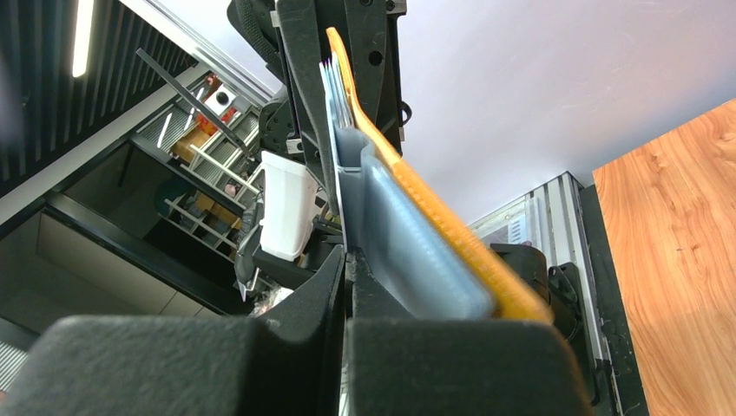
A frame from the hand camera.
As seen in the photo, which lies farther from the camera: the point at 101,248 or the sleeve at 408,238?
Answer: the point at 101,248
